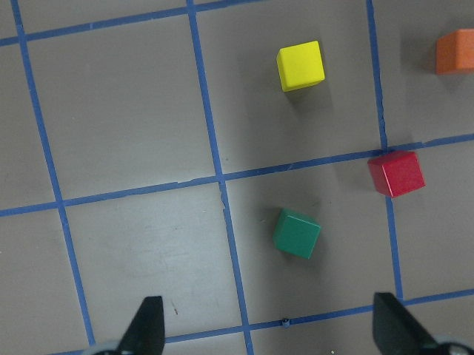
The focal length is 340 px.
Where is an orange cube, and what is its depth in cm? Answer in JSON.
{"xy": [455, 47], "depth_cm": 43.9}
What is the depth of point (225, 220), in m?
0.509
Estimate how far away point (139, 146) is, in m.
0.494
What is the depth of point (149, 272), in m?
0.519
